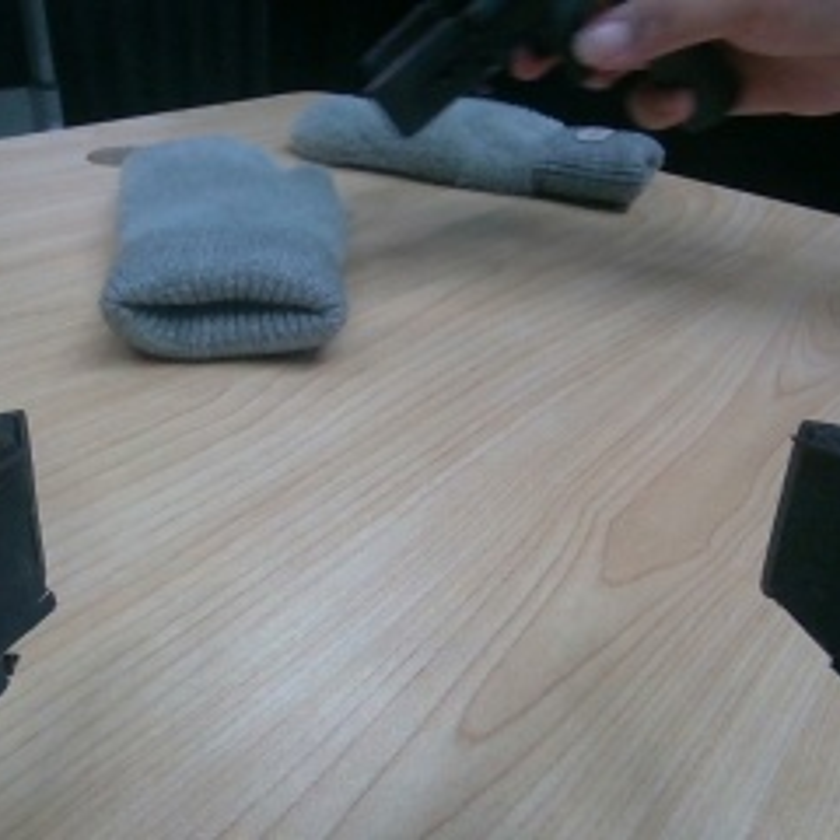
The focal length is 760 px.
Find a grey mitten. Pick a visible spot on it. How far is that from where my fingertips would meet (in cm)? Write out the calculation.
Where the fingertips would meet: pixel (397, 470), depth: about 11.4 cm
Grey mitten: pixel (232, 225), depth: about 27.8 cm
Forward = object depth - fingertip depth = 27.8 - 11.4 = 16.4 cm
Right of the fingertips: about -4.6 cm
Down from the fingertips: about -7.9 cm
Straight-line distance = sqrt(forward^2 + right^2 + down^2) = sqrt(16.4^2 + (-4.6)^2 + (-7.9)^2) = 18.8 cm
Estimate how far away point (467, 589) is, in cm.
17.8
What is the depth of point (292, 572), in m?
0.181
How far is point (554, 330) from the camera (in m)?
0.294
